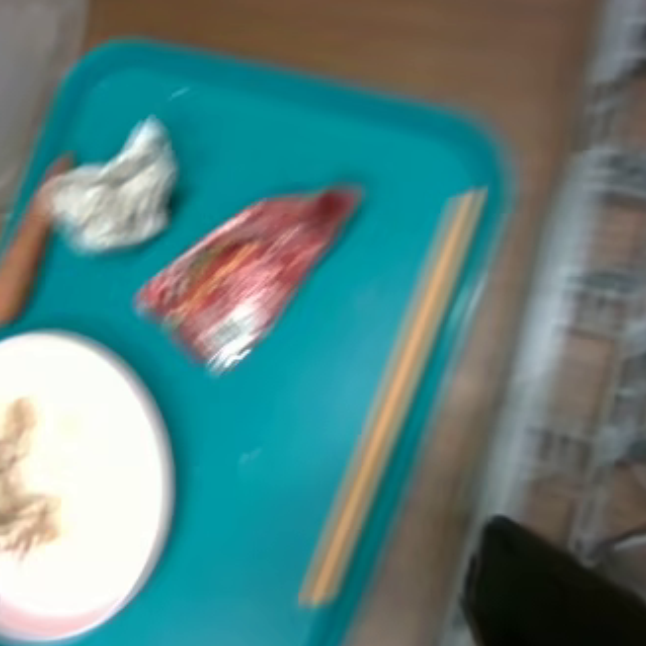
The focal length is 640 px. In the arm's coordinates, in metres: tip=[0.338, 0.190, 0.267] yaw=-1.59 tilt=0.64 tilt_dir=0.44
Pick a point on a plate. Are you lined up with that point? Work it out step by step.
Plate: pixel (66, 585)
Where the gripper would land if it went straight down: (387, 445)
Gap right in the image ≈ -0.197 m
Gap up in the image ≈ -0.092 m
Image right, in the arm's axes = (cos(yaw), sin(yaw)) = (cos(-1.59), sin(-1.59)) = (-0.019, -1.000)
Image up, in the arm's axes = (-sin(yaw), cos(yaw)) = (1.000, -0.019)
Move = gap right × image right + gap up × image up = -0.197 × (-0.019, -1.000) + (-0.092) × (1.000, -0.019) = (-0.088, 0.199) m
Target = tip + move = (0.338, 0.190) + (-0.088, 0.199) = (0.250, 0.389) m
Length of the move = √((-0.088)² + 0.199²) = 0.218 m
Lined up (within 0.02 m)? 0.218 ≥ 0.02, so no
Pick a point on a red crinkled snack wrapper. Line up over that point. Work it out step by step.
Red crinkled snack wrapper: pixel (220, 295)
Where the gripper would land if it went straight down: (387, 445)
Gap right in the image ≈ -0.094 m
Gap up in the image ≈ 0.084 m
Image right, in the arm's axes = (cos(yaw), sin(yaw)) = (cos(-1.59), sin(-1.59)) = (-0.019, -1.000)
Image up, in the arm's axes = (-sin(yaw), cos(yaw)) = (1.000, -0.019)
Move = gap right × image right + gap up × image up = -0.094 × (-0.019, -1.000) + 0.084 × (1.000, -0.019) = (0.086, 0.092) m
Target = tip + move = (0.338, 0.190) + (0.086, 0.092) = (0.424, 0.282) m
Length of the move = √(0.086² + 0.092²) = 0.126 m
Lined up already (within 0.02 m)? 0.126 ≥ 0.02, so no
